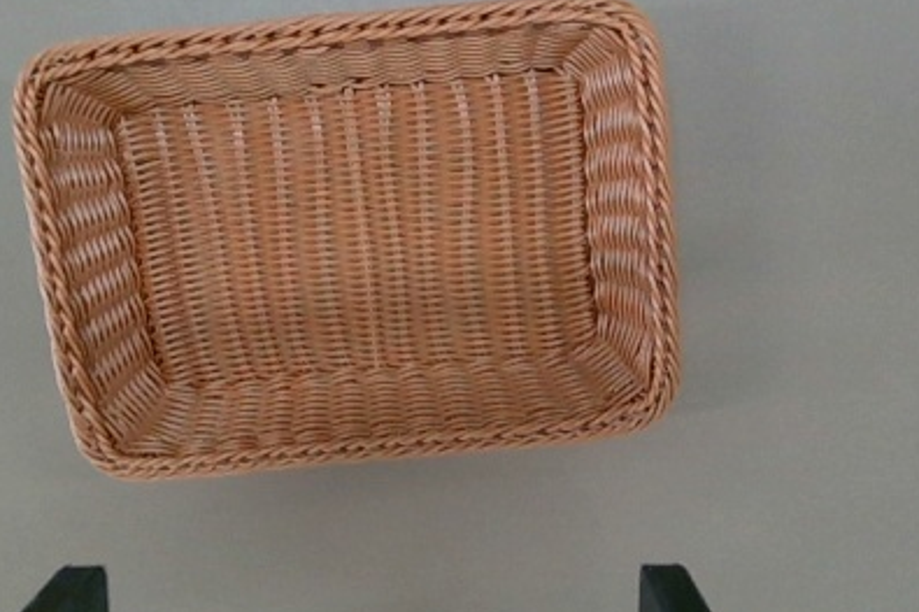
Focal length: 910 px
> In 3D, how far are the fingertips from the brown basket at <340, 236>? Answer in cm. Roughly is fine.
38 centimeters.
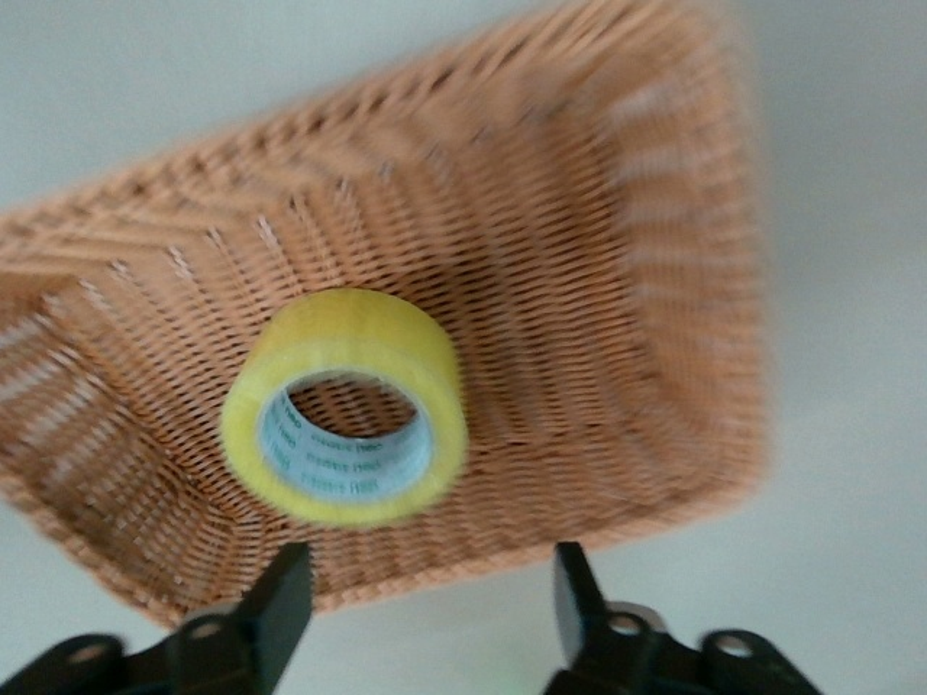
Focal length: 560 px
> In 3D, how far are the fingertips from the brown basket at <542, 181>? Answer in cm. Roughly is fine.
17 centimeters.
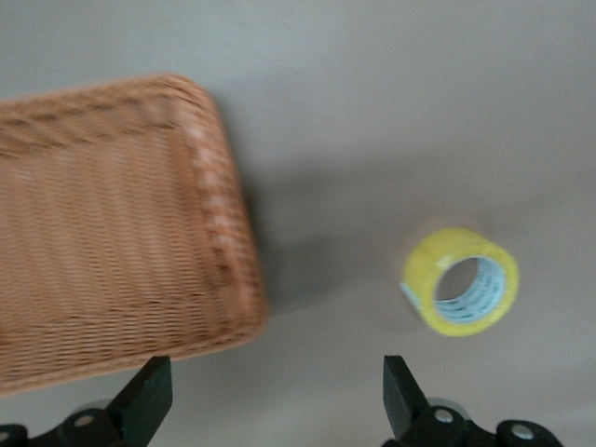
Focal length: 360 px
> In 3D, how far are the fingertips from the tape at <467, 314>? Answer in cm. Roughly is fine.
30 centimeters.
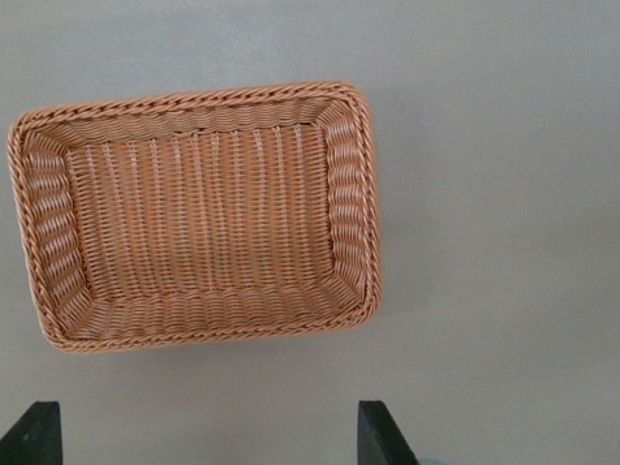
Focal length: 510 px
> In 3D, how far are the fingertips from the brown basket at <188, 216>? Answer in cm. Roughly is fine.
38 centimeters.
